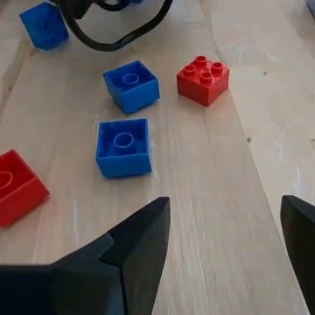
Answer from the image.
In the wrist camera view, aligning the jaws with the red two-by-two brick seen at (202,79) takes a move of 1 centimeter left and 4 centimeters up.
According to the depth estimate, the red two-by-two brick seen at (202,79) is 22 centimeters from the camera.
